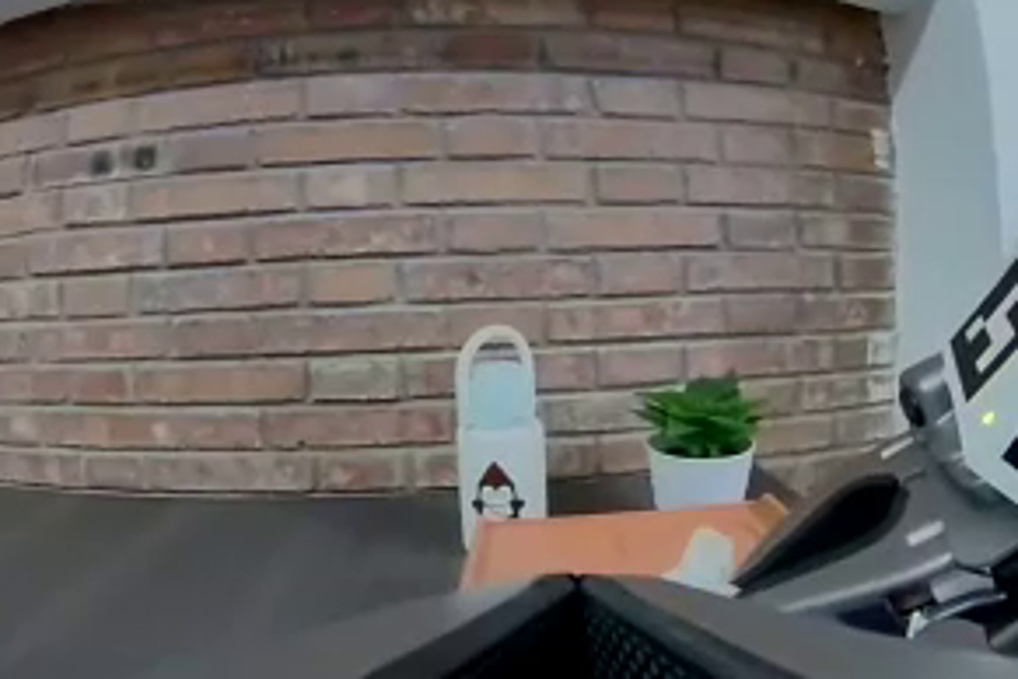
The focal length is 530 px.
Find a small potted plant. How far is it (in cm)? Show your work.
Location: (701, 425)
Edge pixels: (647, 451), (754, 435)
Span in the image = √((754 − 647)² + (451 − 435)²) = 108 px
Real span ≈ 10.8 cm
Depth = focal length × real span ÷ span in the image = 530 × 10.8 ÷ 108 = 53.0 cm
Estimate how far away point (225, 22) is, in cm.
56.8
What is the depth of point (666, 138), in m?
0.691
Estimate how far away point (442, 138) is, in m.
0.636
